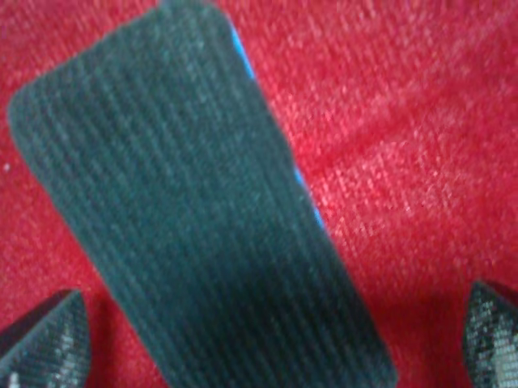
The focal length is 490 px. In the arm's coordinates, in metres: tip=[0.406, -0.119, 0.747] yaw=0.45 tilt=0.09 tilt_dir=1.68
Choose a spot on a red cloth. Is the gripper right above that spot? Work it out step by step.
Red cloth: pixel (392, 100)
Going straight down, the gripper lands at: (276, 322)
Gap right in the picture ~ 0.032 m
Gap up in the picture ~ 0.050 m
Picture right, in the arm's axes = (cos(yaw), sin(yaw)) = (cos(0.45), sin(0.45)) = (0.900, 0.435)
Picture up, in the arm's axes = (-sin(yaw), cos(yaw)) = (-0.435, 0.900)
Move = gap right * picture right + gap up * picture up = 0.032 * (0.900, 0.435) + 0.050 * (-0.435, 0.900) = (0.007, 0.059) m
Target = tip + move = (0.406, -0.119) + (0.007, 0.059) = (0.413, -0.060) m
Length of the move = sqrt(0.007**2 + 0.059**2) = 0.059 m
Lined up (within 0.02 m)? 0.059 >= 0.02, so no
